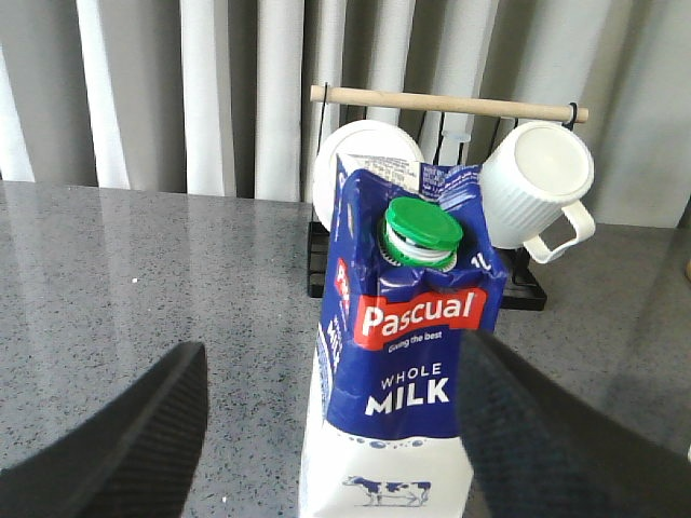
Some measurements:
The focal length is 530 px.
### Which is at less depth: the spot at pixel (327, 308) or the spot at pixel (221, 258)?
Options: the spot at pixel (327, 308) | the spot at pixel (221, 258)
the spot at pixel (327, 308)

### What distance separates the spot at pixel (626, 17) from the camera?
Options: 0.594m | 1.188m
0.594m

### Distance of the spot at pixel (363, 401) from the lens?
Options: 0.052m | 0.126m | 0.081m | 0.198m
0.198m

